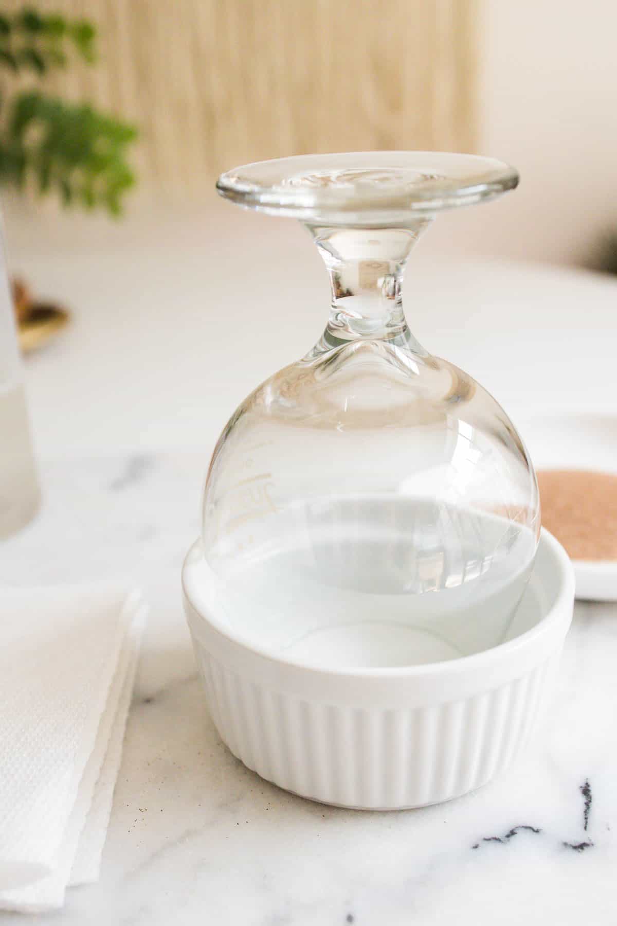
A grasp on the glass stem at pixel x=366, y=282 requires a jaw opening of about 0.018 m.
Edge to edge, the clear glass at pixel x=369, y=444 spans 0.082 m.
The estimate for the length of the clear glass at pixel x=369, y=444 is 0.135 m.
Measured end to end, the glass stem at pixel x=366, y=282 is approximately 0.028 m.
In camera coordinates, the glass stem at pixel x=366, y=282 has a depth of 0.384 m.
